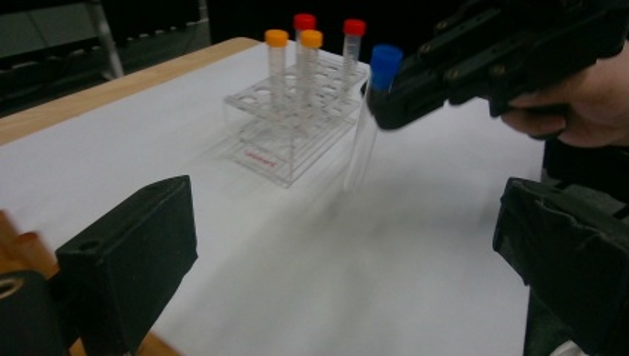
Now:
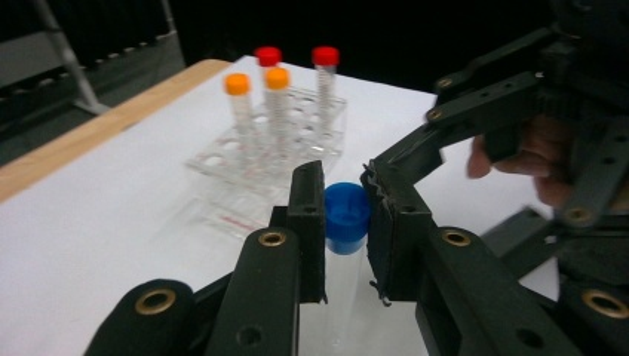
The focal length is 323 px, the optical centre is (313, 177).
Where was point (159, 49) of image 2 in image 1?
[187, 35]
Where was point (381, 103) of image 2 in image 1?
hidden
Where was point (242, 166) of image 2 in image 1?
[272, 109]
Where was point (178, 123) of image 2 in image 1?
[212, 83]
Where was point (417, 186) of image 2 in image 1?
[421, 156]
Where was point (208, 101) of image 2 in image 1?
[239, 69]
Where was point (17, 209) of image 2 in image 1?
[69, 130]
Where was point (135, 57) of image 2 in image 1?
[164, 39]
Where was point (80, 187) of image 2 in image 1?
[123, 120]
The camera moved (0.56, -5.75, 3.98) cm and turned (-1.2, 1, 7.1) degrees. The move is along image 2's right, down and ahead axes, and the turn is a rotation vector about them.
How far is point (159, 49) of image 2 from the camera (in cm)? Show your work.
Match in image 1: (187, 35)
Lens distortion: small
Without the rotation = (187, 35) rotated by (1.2, -1, -7.1) degrees = (162, 43)
Parallax in y = 43 - 49 = -6 px, too small to triangulate
Depth ≈ 221.4 cm
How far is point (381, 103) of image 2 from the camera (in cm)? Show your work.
Match in image 1: hidden, so can't triangulate
Depth ≈ 46.8 cm
